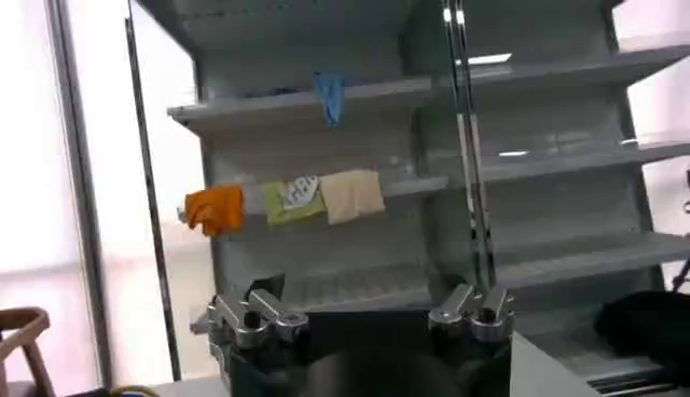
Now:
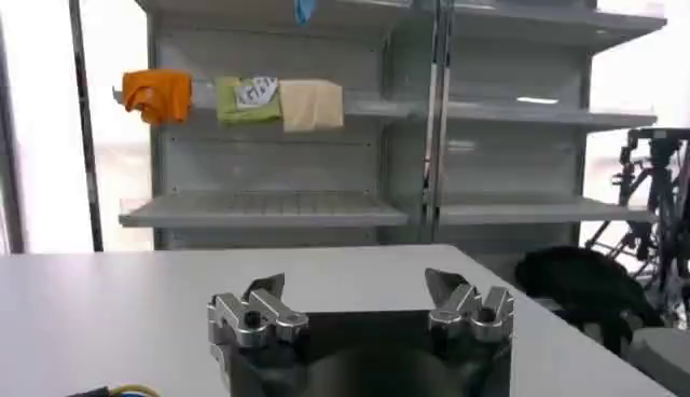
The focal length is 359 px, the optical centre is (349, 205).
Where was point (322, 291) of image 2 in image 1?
out of view
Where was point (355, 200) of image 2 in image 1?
[407, 273]
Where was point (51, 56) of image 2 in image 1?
[126, 183]
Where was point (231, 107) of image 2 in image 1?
[279, 209]
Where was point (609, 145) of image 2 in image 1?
[671, 170]
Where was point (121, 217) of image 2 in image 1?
[191, 325]
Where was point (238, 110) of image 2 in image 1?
[286, 211]
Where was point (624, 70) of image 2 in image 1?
[665, 94]
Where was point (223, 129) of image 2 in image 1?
[274, 229]
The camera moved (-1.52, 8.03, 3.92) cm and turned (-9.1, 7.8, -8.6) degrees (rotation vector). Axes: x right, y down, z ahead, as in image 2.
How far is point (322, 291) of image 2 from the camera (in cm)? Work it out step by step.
In image 1: out of view, so can't triangulate
Depth by eye ≈ 46.5 cm
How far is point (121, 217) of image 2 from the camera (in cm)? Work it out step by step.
In image 1: (191, 325)
Lens distortion: small
Corrected for the turn = (191, 325) rotated by (9.1, -7.8, 8.6) degrees = (123, 242)
Shift in y = 242 − 217 = 25 px
Pixels from centre = 242 − 205 = 37 px
Depth = (focal length × move down − pixels from centre × move ahead) / shift = (359 × 8.03 − 37 × 3.92) / 25 = (2882.77 − 145.04) / 25 = 2737.73 / 25 = 109.5 cm
